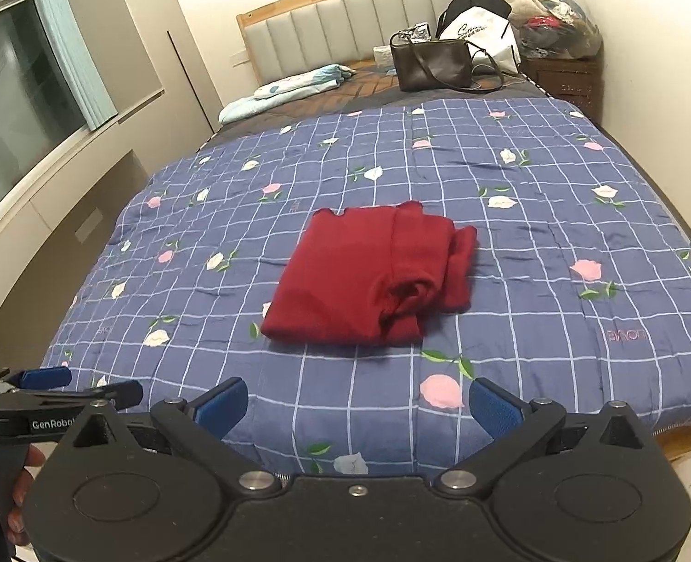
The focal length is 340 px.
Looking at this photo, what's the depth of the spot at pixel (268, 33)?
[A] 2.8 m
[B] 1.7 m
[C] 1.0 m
[B] 1.7 m

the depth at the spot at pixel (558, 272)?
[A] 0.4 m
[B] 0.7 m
[A] 0.4 m

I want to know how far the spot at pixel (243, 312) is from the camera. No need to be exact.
0.5 m

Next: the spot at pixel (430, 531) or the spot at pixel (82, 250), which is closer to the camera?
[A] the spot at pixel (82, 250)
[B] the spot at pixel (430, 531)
[B] the spot at pixel (430, 531)

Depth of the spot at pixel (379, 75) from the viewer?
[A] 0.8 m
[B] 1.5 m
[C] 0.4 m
[B] 1.5 m

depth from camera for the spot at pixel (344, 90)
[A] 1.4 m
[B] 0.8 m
[A] 1.4 m

